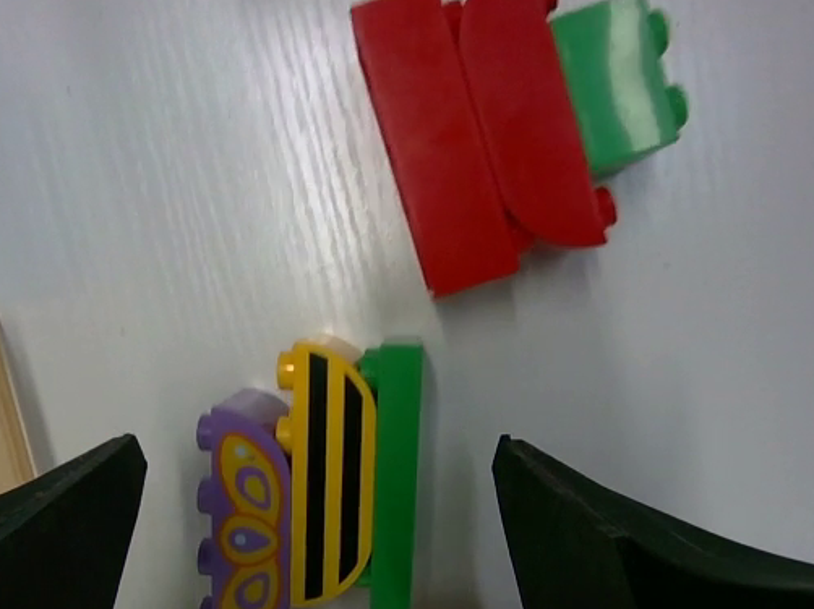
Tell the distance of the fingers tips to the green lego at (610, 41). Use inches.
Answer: The gap is 4.3 inches.
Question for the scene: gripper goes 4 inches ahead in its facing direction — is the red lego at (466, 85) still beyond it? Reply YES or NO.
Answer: NO
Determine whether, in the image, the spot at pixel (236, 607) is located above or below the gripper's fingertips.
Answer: In the image, the spot at pixel (236, 607) is below the gripper's fingertips.
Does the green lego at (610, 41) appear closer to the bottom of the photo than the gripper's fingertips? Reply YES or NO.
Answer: NO.
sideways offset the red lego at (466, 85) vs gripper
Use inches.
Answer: Should be 1.3 inches right.
